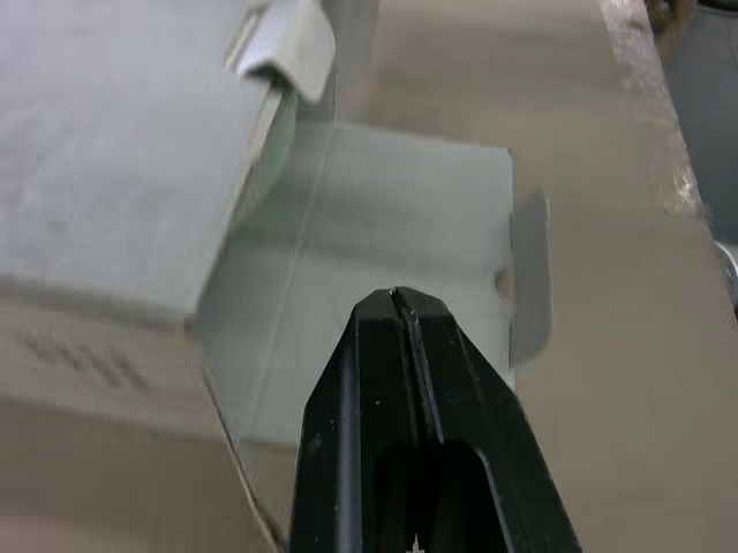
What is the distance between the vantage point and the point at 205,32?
0.344 ft

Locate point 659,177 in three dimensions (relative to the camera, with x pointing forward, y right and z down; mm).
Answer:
(221, 142, -48)

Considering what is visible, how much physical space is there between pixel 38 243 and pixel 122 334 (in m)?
0.02

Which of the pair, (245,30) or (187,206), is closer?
(187,206)

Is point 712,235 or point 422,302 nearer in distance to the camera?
point 422,302

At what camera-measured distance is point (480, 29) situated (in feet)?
0.88

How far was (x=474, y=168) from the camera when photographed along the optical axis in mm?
205

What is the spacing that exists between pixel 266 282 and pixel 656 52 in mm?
288

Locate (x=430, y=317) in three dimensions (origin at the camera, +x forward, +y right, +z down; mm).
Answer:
(75, 10, 7)

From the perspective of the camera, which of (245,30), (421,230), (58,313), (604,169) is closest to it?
(58,313)

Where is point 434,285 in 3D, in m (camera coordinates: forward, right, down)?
(0.171, 0.024, 0.004)

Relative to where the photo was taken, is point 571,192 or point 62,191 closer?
point 62,191

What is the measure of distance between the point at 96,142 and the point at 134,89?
0.053 ft

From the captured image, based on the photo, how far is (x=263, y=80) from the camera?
3.90 inches

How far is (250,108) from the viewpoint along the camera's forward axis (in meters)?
0.09

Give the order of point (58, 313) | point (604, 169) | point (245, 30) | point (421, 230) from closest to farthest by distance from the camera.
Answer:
point (58, 313)
point (245, 30)
point (421, 230)
point (604, 169)

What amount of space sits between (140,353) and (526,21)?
0.30 metres

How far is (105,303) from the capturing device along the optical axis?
6.9cm

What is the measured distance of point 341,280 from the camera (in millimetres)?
167

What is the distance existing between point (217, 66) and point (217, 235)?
46 mm

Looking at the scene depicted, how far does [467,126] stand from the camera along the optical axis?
22.2 centimetres

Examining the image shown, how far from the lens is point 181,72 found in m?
0.10

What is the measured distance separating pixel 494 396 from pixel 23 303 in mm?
73
